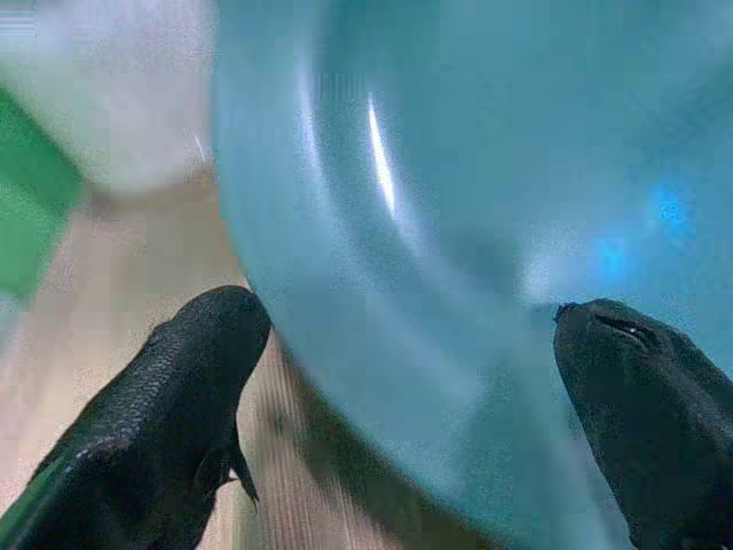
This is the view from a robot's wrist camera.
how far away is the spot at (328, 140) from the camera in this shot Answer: 12.2 cm or so.
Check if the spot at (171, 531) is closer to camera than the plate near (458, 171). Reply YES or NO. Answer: YES
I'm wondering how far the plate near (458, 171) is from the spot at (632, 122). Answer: ~4.2 cm
